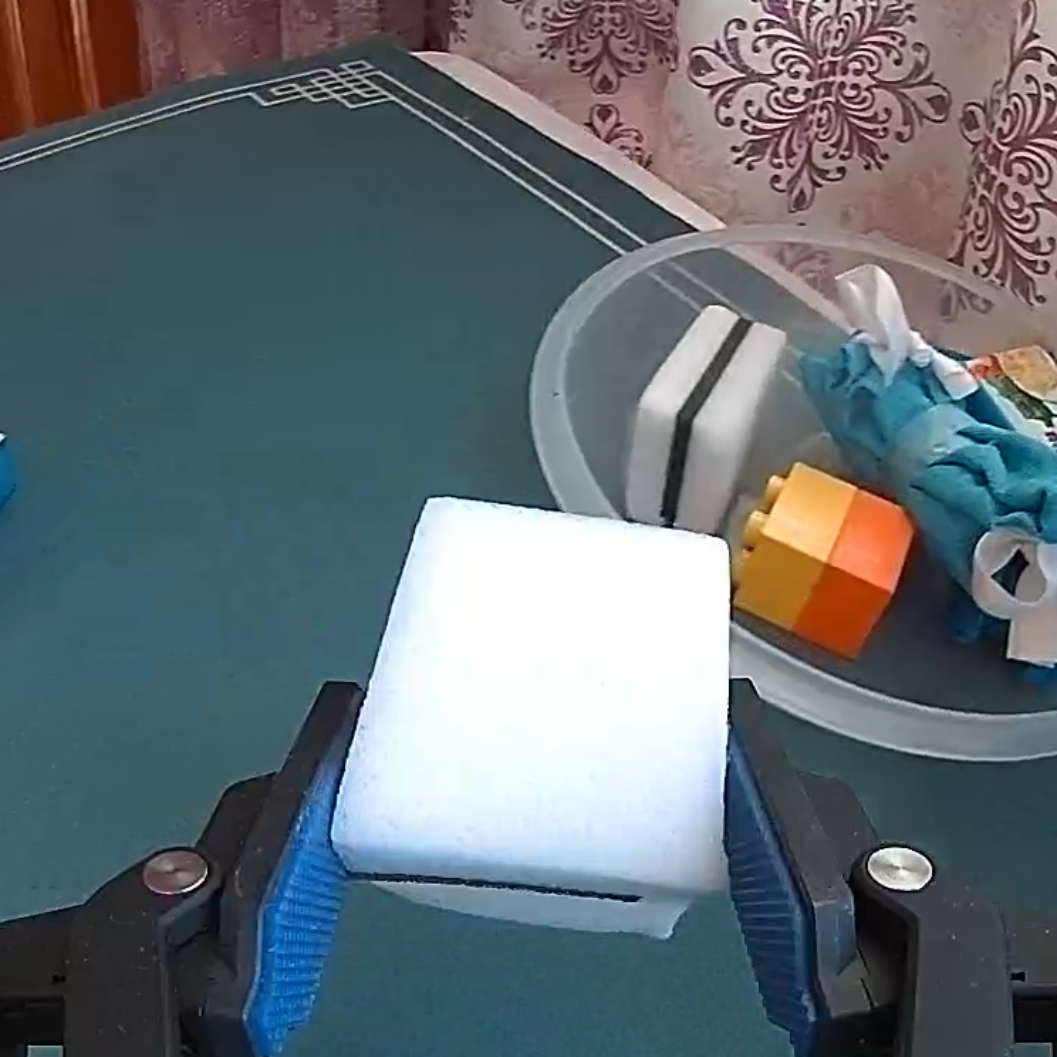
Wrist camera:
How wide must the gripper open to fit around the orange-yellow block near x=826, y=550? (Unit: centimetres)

About 4.2 centimetres.

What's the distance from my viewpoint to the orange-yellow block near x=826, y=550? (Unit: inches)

About 8.5 inches.

